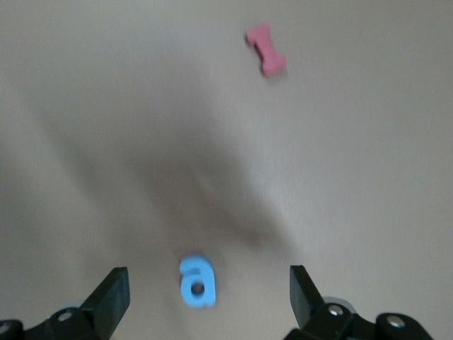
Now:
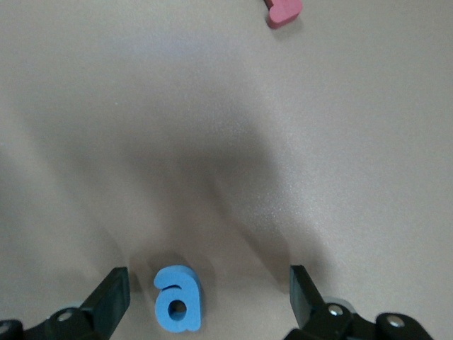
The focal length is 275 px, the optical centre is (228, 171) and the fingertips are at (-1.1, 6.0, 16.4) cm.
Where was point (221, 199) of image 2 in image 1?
[214, 202]
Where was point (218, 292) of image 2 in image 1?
[228, 275]
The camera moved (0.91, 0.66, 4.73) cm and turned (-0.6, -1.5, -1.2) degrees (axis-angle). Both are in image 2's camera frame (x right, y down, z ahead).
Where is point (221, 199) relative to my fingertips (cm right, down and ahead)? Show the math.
Match in image 1: (214, 202)
Lens distortion: small
Without the rotation = (214, 202) rotated by (0.6, 1.5, 1.2) degrees = (221, 199)
Parallax in x = 221 - 221 = 0 px, too small to triangulate
Depth: about 14.8 cm
Right of the camera = (x - centre x) * depth / focal length = (221 - 228) * 14.8 / 275 = -0.4 cm
Down from the camera = (y - centre y) * depth / focal length = (199 - 171) * 14.8 / 275 = 1.5 cm
Offset = (right, down, depth) - fingertips = (-0.4, 1.5, 14.8) - (-1.1, 6.0, 16.4) = (0.7, -4.5, -1.6) cm
If I closed now, would that point be between the fingertips? no
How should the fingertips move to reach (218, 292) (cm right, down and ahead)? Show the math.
Match in image 1: (228, 275)
Lens distortion: small
Without the rotation = (228, 275) rotated by (0.6, 1.5, 1.2) degrees = (233, 272)
Parallax in y = 272 - 292 = -20 px
Pixels from centre = 272 - 171 = 101 px
Depth = (focal length * move down - pixels from centre * move ahead) / parallax = (275 * 0.66 - 101 * 4.73) / (-20) = (181.5 - 477.73) / (-20) = -296.23 / (-20) = 14.8 cm
Right of the camera = (x - centre x) * depth / focal length = (218 - 228) * 14.8 / 275 = -0.5 cm
Down from the camera = (y - centre y) * depth / focal length = (292 - 171) * 14.8 / 275 = 6.5 cm
Offset = (right, down, depth) - fingertips = (-0.5, 6.5, 14.8) - (-1.1, 6.0, 16.4) = (0.6, 0.5, -1.6) cm
If I closed now, would that point be between the fingertips? yes
